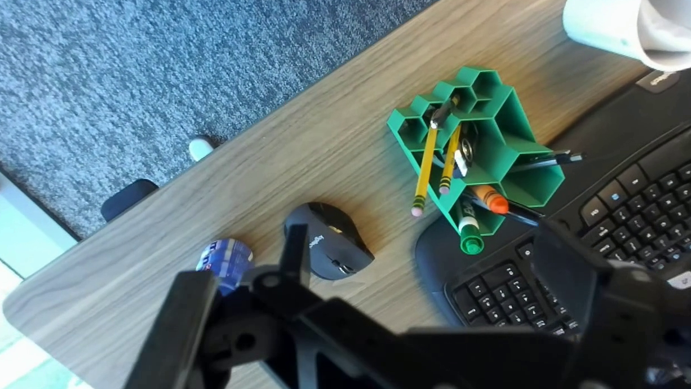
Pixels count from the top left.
1. Which is nearer to the camera, would you say: point <258, 350> or point <175, 36>?
Point <258, 350>.
2. distance from camera to the carpet seen at <175, 77>?
1095 mm.
3. How far back from the lens is point <323, 97>?
402 mm.
